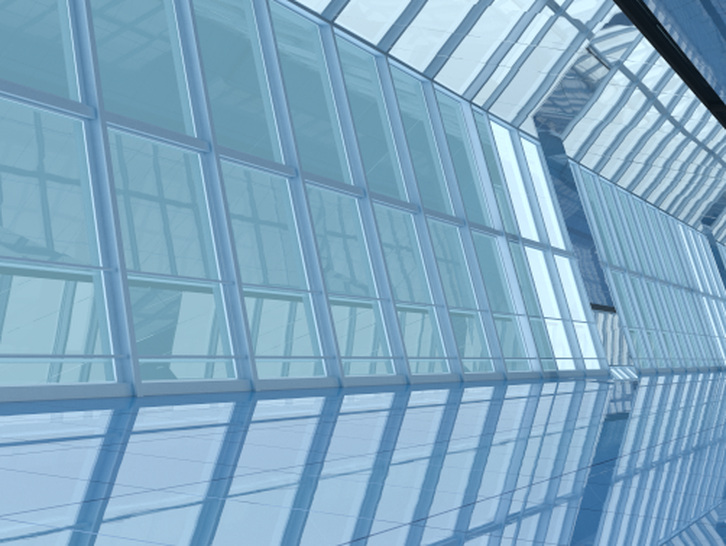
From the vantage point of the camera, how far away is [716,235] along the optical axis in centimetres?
4552

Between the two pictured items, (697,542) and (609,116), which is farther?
(609,116)

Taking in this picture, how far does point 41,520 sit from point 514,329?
112 ft

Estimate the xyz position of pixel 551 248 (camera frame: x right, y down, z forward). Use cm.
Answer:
(319, -47, 2178)

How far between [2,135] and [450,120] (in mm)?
16374

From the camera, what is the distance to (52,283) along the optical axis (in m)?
41.9

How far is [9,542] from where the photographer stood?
377 centimetres

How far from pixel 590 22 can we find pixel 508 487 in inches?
293

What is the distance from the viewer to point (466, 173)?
3937 cm

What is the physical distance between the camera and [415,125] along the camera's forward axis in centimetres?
3883

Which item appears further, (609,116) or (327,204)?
(327,204)

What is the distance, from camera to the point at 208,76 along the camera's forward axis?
132 feet

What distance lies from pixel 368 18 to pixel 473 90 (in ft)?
17.0

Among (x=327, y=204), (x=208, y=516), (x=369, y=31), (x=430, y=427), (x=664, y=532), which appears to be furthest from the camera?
(x=327, y=204)

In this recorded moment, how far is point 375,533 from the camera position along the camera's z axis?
4398mm

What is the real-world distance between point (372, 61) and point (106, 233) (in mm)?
29883

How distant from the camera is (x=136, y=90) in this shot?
4153 cm

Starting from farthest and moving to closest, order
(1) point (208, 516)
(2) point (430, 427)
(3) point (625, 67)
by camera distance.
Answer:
(3) point (625, 67), (2) point (430, 427), (1) point (208, 516)

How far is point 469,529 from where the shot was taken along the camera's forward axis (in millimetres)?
4638

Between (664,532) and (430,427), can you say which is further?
(430,427)

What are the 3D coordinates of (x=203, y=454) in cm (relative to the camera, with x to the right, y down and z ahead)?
(-78, 82, 641)

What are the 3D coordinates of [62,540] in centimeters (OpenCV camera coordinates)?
(-86, 73, 385)

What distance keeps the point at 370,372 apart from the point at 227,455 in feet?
92.2
